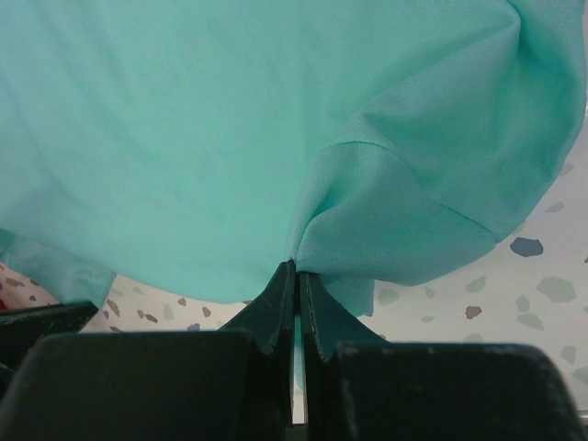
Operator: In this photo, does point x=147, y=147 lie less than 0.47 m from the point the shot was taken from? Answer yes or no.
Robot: Yes
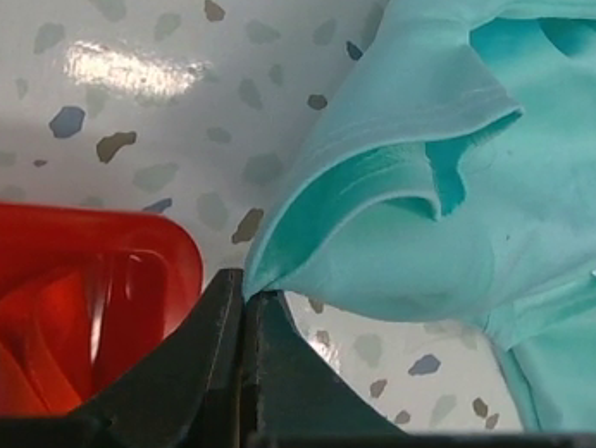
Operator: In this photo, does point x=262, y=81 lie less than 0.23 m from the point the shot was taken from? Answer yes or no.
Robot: No
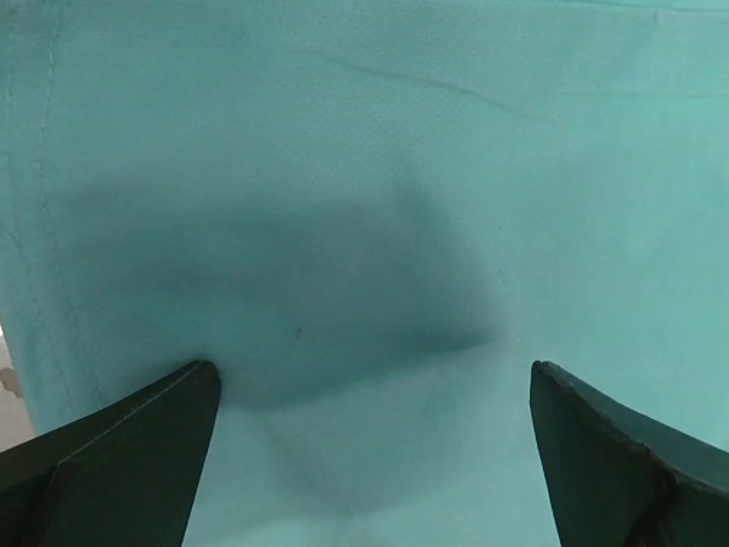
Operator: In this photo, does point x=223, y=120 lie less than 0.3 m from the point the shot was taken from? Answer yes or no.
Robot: Yes
